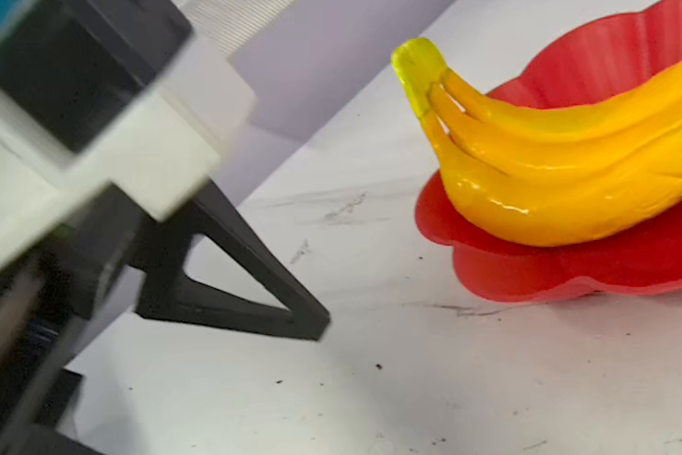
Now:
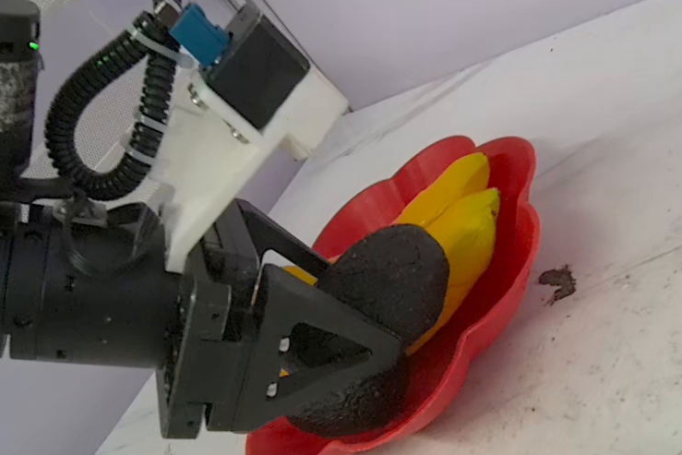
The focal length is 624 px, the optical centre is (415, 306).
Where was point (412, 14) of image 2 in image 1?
out of view
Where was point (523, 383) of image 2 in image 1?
out of view
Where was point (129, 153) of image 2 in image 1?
moved
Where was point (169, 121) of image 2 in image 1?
moved
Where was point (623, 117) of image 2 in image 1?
out of view
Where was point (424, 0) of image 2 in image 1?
out of view
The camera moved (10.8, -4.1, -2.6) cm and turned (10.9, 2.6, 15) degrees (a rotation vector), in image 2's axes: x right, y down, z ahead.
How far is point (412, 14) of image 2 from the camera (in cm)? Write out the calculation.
In image 1: out of view, so can't triangulate
Depth by eye ~ 68.7 cm
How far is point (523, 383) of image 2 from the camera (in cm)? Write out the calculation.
In image 1: out of view, so can't triangulate
Depth by eye ~ 33.1 cm
